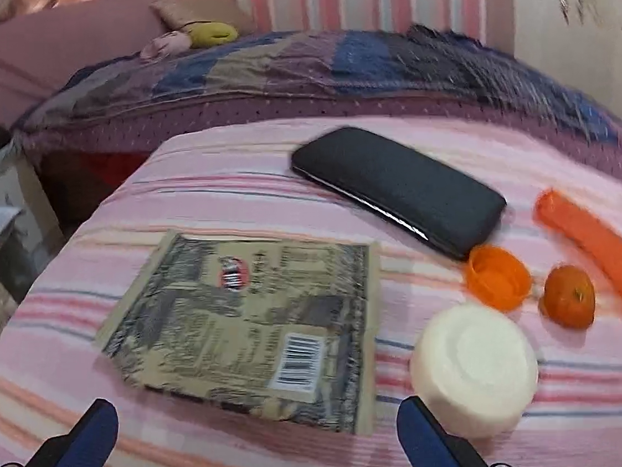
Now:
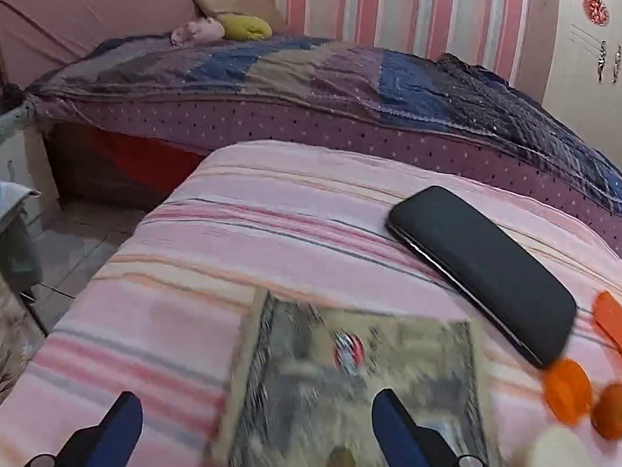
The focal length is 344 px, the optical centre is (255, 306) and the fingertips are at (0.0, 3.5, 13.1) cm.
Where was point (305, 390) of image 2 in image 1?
[182, 302]
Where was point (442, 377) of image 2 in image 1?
[325, 293]
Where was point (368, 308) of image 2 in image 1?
[260, 234]
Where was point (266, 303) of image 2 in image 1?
[174, 242]
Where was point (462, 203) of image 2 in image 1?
[373, 135]
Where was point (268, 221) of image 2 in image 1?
[187, 184]
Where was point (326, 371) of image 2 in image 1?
[207, 288]
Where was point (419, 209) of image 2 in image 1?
[321, 147]
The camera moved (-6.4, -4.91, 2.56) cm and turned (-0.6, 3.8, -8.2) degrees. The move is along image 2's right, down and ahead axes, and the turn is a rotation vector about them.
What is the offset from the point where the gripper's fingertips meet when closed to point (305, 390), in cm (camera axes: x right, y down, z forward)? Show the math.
Match in image 1: (182, 302)
Lens distortion: small
Corrected for the turn = (182, 302) rotated by (0.6, -3.8, 8.2) degrees = (159, 286)
Parallax in x = 159 − 305 = -146 px
Pixels from centre = 159 − 255 = -96 px
Depth = (focal length × move right − pixels from centre × move ahead) / parallax = (344 × (-6.4) − (-96) × 2.56) / (-146) = (-2201.6 − (-245.76)) / (-146) = -1955.84 / (-146) = 13.4 cm
Right of the camera = (x − centre x) × depth / focal length = (305 − 255) × 13.4 / 344 = 1.9 cm
Down from the camera = (y − centre y) × depth / focal length = (390 − 306) × 13.4 / 344 = 3.3 cm
Offset = (right, down, depth) − fingertips = (1.9, 3.3, 13.4) − (0.0, 3.5, 13.1) = (1.9, -0.2, 0.3) cm
If I closed now, would that point be between the fingertips? maybe
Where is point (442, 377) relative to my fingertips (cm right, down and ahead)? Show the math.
Match in image 1: (325, 293)
Lens distortion: too large to triangulate
Depth ≈ 13.7 cm
Right of the camera ≈ 8.5 cm
Down from the camera ≈ 3.2 cm
Offset = (right, down, depth) − fingertips = (8.5, 3.2, 13.7) − (0.0, 3.5, 13.1) = (8.5, -0.3, 0.6) cm
If I closed now, would that point be between the fingertips? no
